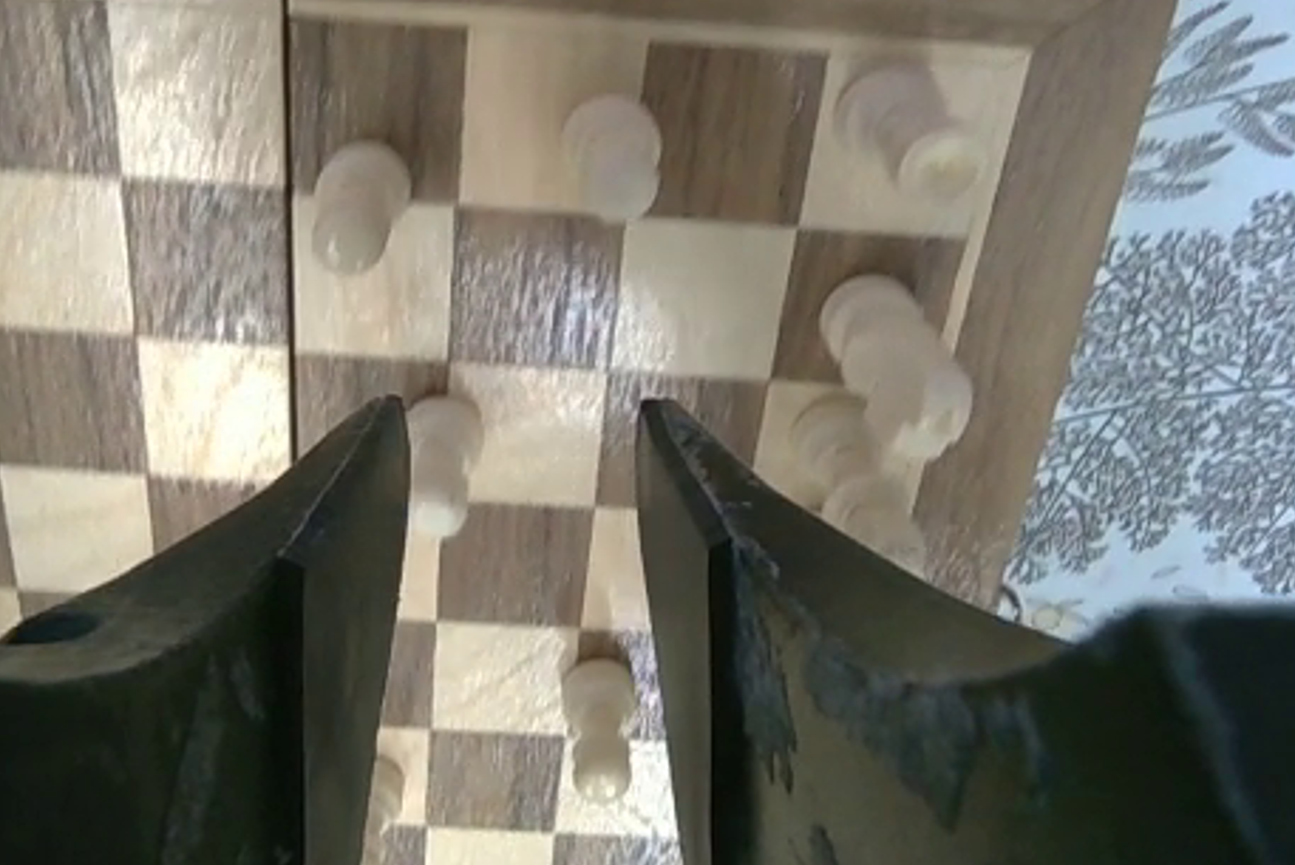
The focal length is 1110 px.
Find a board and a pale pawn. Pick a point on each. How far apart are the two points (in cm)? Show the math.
Board: pixel (148, 32), depth ≈ 18.0 cm
Pale pawn: pixel (602, 687), depth ≈ 22.9 cm
Offset across the image ≈ 14.6 cm
Depth offset = 22.9 − 18.0 = 4.9 cm
Distance = √(offset across the image² + depth offset²) = √(14.6² + 4.9²) = 15.4 cm
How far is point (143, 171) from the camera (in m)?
0.190
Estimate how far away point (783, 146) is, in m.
0.187
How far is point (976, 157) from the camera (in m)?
0.155
